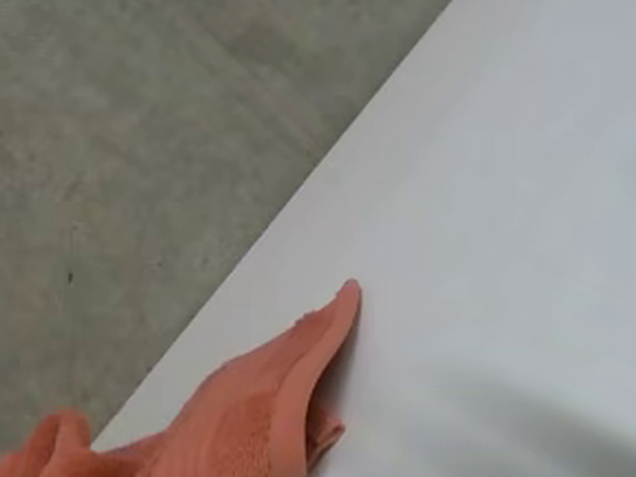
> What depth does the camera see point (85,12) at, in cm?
~66.0 centimetres
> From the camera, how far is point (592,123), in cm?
~43.0 centimetres
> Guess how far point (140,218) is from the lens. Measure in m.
~0.692 metres
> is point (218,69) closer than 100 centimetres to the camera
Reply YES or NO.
YES
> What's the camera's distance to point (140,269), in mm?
~696 millimetres
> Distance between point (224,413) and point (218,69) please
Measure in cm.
~37.0 centimetres
